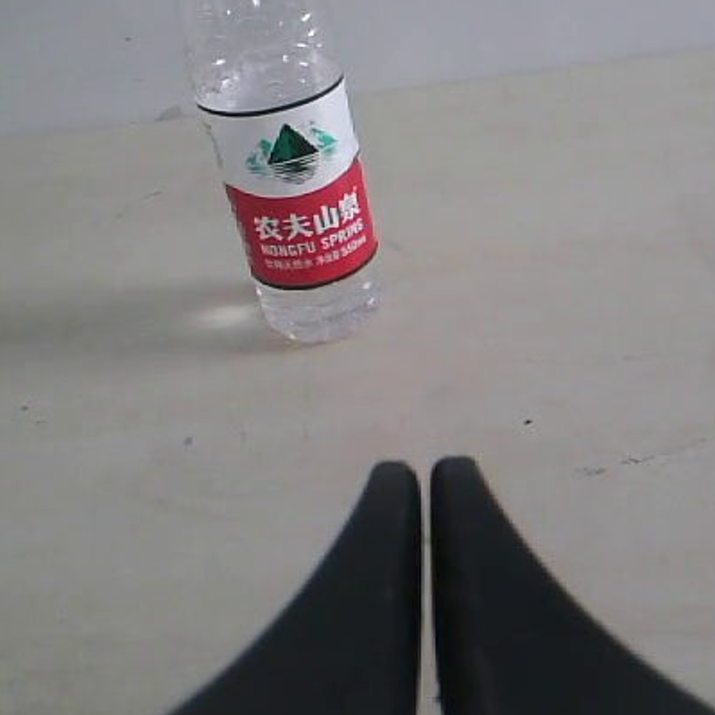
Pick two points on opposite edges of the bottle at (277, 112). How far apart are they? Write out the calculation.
Actual size ≈ 6.0 cm
Edges: (207, 127), (346, 99)
Size in pixels = √((346 − 207)² + (127 − 99)²) = 142 px
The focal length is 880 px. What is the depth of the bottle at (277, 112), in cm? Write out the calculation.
Depth = focal length × actual size ÷ size in pixels = 880 × 6.0 ÷ 142 = 37.2 cm
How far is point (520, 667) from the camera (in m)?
0.072
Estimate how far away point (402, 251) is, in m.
0.500
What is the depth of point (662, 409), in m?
0.377
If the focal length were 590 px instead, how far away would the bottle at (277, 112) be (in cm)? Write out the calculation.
Depth = focal length × actual size ÷ size in pixels = 590 × 6.0 ÷ 142 = 24.9 cm
